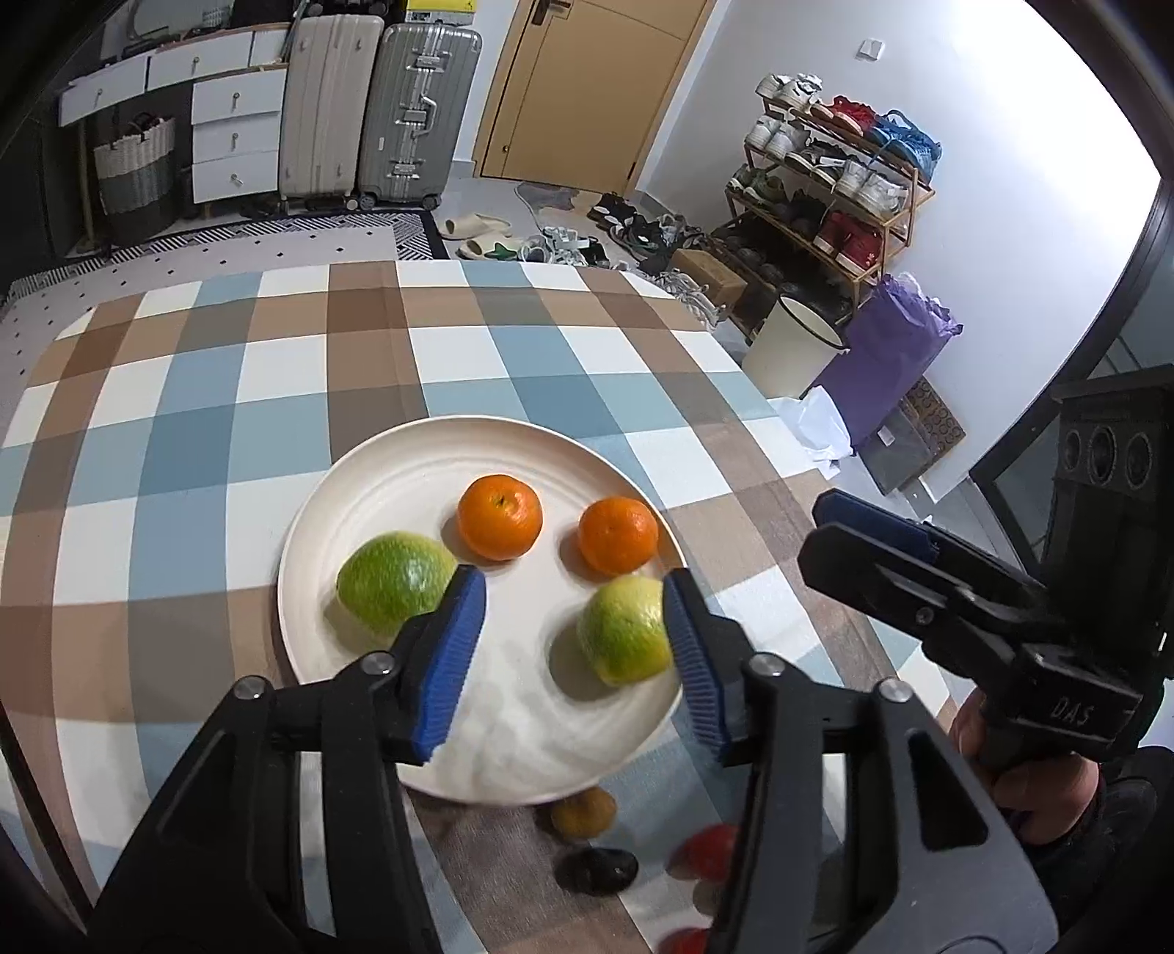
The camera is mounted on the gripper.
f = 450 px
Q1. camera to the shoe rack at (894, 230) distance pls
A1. 1177mm

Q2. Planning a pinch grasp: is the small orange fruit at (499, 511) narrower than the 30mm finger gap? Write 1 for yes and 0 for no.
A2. 0

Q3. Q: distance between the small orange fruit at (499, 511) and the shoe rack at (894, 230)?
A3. 1756mm

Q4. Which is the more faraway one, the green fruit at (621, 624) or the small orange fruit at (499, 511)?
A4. The small orange fruit

